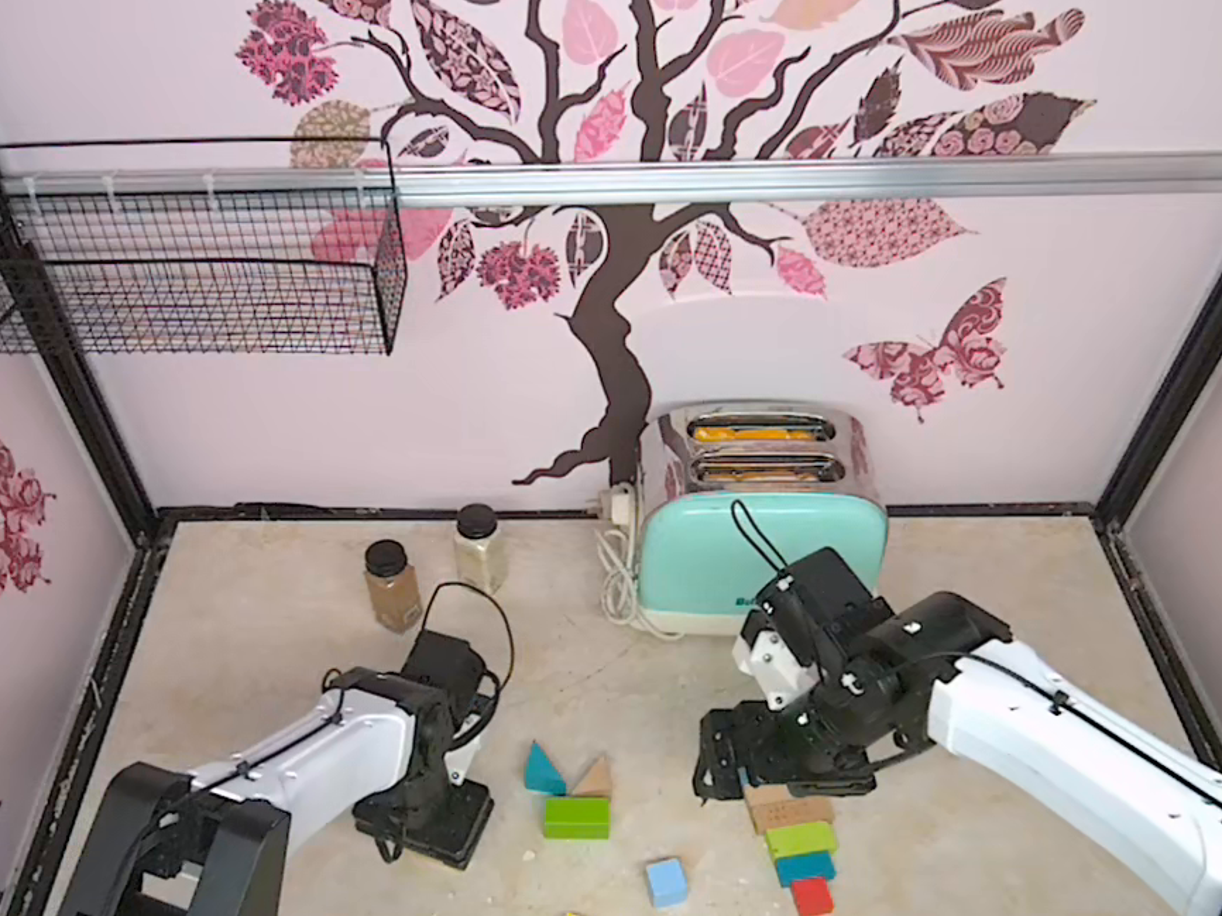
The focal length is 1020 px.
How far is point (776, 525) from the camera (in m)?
1.023
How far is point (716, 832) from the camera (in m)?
0.976
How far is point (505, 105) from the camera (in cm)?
91.5
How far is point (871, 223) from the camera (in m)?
1.004
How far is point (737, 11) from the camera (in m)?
0.855
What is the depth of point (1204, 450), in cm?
115.0
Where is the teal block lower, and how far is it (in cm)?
(790, 870), 94.5 cm
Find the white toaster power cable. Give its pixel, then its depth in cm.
(615, 534), 110.1 cm
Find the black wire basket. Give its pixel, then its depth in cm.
(19, 280), 98.5 cm
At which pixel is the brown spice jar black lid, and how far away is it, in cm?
(397, 596), 108.1 cm
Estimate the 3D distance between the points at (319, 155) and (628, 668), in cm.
58.5
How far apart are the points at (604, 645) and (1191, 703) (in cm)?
64.8
